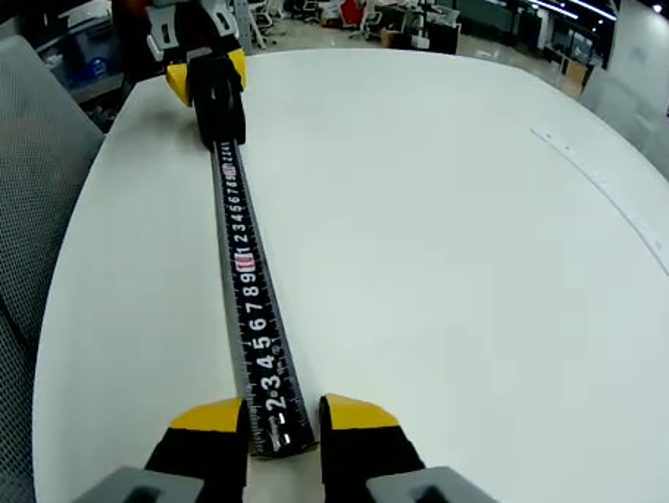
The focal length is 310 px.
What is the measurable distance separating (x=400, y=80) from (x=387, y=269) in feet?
1.34

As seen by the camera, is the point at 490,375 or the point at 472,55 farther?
the point at 472,55

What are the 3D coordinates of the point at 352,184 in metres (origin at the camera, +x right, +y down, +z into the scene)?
(0.015, -0.052, 0.240)

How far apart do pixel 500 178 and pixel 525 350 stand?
0.591 feet

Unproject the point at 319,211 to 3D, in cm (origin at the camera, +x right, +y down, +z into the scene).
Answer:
(-1.0, -2.8, 21.7)

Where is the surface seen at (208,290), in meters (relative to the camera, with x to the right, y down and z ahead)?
(-0.071, 0.022, 0.166)

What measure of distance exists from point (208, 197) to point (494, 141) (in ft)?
1.07

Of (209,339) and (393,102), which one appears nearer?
(209,339)

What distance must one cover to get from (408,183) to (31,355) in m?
0.32

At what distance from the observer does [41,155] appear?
0.19 meters

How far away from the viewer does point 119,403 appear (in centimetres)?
11.3

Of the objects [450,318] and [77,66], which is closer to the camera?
[450,318]

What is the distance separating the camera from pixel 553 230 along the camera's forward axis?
0.744ft

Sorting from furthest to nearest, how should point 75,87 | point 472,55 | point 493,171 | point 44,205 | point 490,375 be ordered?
point 472,55 > point 75,87 > point 493,171 > point 44,205 > point 490,375

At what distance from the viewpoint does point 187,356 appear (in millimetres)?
137

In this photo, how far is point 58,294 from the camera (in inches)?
5.80

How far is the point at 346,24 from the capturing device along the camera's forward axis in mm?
4229

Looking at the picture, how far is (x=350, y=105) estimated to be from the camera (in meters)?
0.36

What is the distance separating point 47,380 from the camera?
0.358ft

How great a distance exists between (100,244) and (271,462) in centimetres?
18.9

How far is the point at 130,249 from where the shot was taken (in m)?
0.18

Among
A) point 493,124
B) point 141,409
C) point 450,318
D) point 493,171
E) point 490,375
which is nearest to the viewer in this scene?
point 141,409

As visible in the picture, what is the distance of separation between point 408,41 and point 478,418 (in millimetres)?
5030
